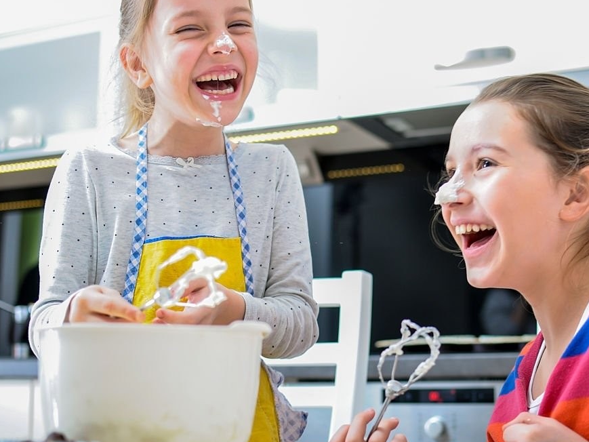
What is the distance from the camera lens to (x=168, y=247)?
103cm

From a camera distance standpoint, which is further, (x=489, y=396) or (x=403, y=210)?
(x=403, y=210)

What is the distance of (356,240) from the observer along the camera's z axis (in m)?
2.64

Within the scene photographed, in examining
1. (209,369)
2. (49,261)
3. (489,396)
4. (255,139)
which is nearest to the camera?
(209,369)

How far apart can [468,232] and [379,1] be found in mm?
1266

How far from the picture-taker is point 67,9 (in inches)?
100

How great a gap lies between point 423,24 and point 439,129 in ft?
1.11

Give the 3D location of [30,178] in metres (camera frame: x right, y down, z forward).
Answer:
(-0.94, -0.15, 2.95)

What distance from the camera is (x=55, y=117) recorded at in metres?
2.59

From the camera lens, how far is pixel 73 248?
1.03 metres

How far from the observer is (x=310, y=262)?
1.15 metres

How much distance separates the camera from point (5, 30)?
2645 mm

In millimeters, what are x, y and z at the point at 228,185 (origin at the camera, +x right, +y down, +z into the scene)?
(-93, -50, 1154)

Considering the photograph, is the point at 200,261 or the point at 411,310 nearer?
the point at 200,261

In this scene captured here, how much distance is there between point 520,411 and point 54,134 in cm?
189

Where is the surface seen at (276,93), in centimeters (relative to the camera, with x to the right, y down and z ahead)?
(-5, -35, 227)

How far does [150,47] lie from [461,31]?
44.8 inches

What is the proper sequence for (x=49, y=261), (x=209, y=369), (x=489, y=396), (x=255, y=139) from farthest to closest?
1. (x=255, y=139)
2. (x=489, y=396)
3. (x=49, y=261)
4. (x=209, y=369)

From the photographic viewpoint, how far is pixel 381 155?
2.60 meters

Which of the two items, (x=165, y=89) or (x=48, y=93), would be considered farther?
(x=48, y=93)

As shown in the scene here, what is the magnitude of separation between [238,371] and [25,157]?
2.15 metres

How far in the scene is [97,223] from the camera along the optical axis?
1.07 m

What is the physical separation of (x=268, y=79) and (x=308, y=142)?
1.05 meters
